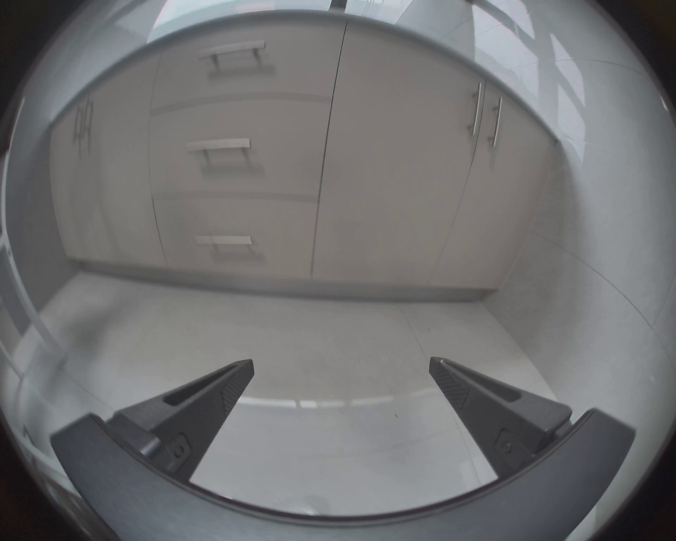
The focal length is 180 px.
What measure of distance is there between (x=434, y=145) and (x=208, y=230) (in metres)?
0.597

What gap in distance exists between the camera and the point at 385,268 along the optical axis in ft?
1.710

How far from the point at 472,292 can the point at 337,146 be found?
78.1 cm

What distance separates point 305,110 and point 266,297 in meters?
0.535

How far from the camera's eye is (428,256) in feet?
1.685

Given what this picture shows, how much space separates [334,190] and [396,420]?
20.41 inches

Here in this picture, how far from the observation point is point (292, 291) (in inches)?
23.44

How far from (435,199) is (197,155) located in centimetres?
59.0

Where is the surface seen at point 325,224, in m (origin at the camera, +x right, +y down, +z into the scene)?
(-0.030, -0.114, 0.433)

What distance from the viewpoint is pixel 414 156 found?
36.4 centimetres

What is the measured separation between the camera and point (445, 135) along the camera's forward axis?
1.109 feet

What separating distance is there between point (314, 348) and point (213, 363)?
0.252 meters

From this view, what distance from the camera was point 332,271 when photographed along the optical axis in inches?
19.89

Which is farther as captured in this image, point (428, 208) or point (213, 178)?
point (428, 208)

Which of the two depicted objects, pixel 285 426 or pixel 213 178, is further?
pixel 213 178

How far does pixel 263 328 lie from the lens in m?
0.471

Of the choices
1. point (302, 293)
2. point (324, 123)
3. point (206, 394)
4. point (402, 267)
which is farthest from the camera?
point (302, 293)

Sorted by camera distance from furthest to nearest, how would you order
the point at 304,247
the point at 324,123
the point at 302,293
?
1. the point at 302,293
2. the point at 304,247
3. the point at 324,123

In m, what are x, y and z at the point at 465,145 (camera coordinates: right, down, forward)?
(0.330, -0.323, 0.351)

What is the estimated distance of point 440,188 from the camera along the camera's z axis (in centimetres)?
40.8

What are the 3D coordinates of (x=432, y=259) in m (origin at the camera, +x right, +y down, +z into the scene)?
(0.291, -0.035, 0.522)

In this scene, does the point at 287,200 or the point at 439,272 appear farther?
the point at 439,272

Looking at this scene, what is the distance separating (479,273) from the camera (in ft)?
1.895
